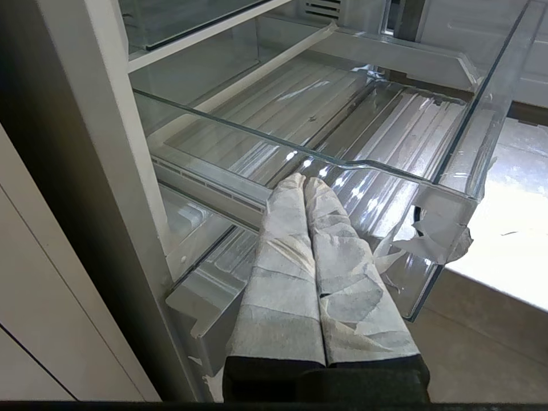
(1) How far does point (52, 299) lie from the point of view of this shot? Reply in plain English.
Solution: The distance between the lens and point (52, 299) is 280 millimeters.
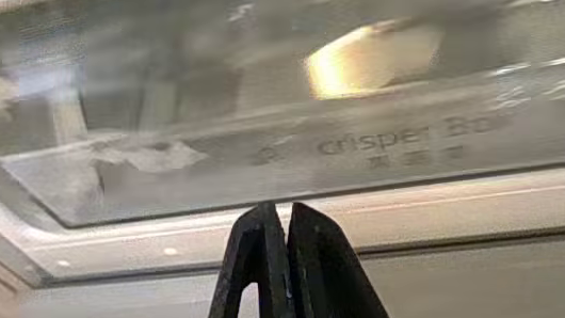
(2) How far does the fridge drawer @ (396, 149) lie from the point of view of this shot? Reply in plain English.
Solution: The distance between the lens and the fridge drawer @ (396, 149) is 385 millimeters.
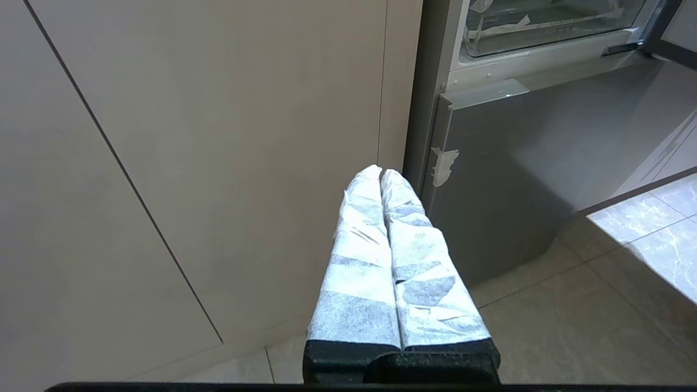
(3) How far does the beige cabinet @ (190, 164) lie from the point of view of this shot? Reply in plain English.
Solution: The distance between the lens and the beige cabinet @ (190, 164) is 566 millimeters.
